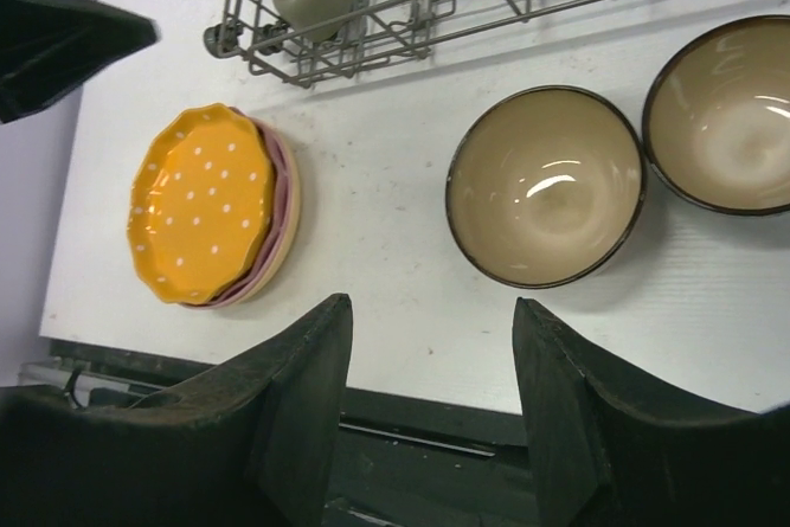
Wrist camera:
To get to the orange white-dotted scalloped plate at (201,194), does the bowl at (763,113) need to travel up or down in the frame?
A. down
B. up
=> A
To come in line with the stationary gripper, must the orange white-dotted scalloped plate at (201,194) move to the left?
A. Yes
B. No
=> B
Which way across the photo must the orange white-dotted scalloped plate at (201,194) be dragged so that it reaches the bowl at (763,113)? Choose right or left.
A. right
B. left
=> A
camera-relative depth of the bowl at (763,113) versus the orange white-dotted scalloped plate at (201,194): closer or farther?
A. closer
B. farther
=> A
